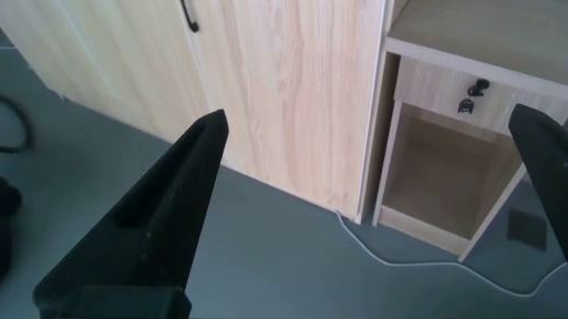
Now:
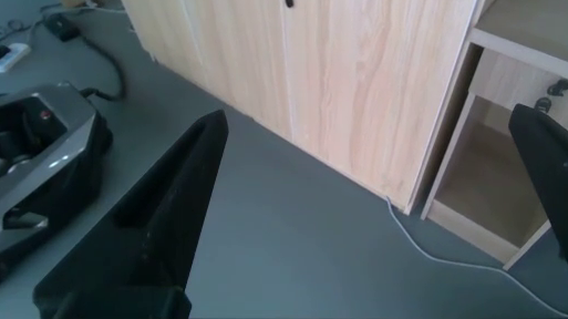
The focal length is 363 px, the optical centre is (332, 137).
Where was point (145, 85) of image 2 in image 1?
[56, 129]
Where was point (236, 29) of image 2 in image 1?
[144, 59]
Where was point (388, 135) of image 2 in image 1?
[323, 151]
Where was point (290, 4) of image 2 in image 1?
[195, 29]
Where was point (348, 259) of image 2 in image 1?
[304, 283]
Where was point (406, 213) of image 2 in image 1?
[358, 222]
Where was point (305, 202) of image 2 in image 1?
[251, 229]
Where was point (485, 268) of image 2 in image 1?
[441, 264]
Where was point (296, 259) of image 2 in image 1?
[249, 294]
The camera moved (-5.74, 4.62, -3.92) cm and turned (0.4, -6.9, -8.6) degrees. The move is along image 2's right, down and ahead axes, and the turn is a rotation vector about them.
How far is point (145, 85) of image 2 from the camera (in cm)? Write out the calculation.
In image 1: (56, 129)
Lens distortion: small
Corrected for the turn = (56, 129) rotated by (-0.4, 6.9, 8.6) degrees = (123, 97)
Parallax in x = 123 − 145 = -22 px
Pixels from centre = 123 − 332 = -209 px
Depth = (focal length × move right − pixels from centre × move ahead) / parallax = (363 × (-5.74) − (-209) × (-3.92)) / (-22) = (-2083.62 − 819.28) / (-22) = -2902.9 / (-22) = 132.0 cm
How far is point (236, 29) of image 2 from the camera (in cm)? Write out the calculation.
In image 1: (144, 59)
Lens distortion: small
Corrected for the turn = (144, 59) rotated by (-0.4, 6.9, 8.6) degrees = (209, 43)
Parallax in x = 209 − 236 = -27 px
Pixels from centre = 209 − 332 = -123 px
Depth = (focal length × move right − pixels from centre × move ahead) / parallax = (363 × (-5.74) − (-123) × (-3.92)) / (-27) = (-2083.62 − 482.16) / (-27) = -2565.78 / (-27) = 95.0 cm
